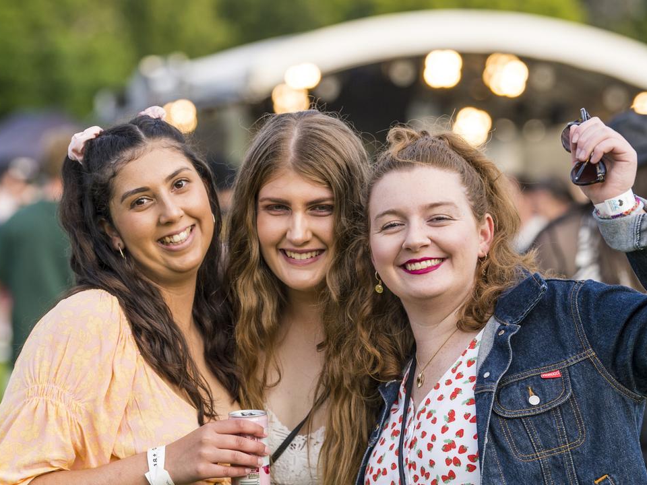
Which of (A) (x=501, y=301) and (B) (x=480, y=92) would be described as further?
(B) (x=480, y=92)

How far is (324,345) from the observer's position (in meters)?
3.17

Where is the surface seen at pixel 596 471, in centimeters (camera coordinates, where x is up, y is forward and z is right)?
(-58, 222, 69)

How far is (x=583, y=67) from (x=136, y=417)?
997 centimetres

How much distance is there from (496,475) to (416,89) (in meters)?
11.1

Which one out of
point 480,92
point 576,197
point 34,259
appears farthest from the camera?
point 480,92

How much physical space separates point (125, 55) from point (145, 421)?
4440 centimetres

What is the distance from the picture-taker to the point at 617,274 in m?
3.53

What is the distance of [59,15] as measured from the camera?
1801 inches

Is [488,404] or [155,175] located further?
[155,175]

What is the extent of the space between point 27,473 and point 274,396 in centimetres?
97

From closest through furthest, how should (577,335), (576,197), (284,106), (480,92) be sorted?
(577,335), (576,197), (284,106), (480,92)

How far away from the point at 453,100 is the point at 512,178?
9.93m

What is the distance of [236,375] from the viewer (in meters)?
3.09

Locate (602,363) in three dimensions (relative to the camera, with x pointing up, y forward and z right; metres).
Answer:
(-0.31, 2.24, 0.71)

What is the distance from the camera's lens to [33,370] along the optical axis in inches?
99.3

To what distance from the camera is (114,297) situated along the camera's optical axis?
272 centimetres

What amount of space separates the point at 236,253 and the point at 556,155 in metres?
13.2

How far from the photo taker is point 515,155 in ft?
52.0

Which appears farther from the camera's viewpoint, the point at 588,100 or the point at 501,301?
the point at 588,100

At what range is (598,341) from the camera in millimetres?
2246

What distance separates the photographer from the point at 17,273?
6.87 meters

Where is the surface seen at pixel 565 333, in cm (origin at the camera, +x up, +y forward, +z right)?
(-24, 232, 64)
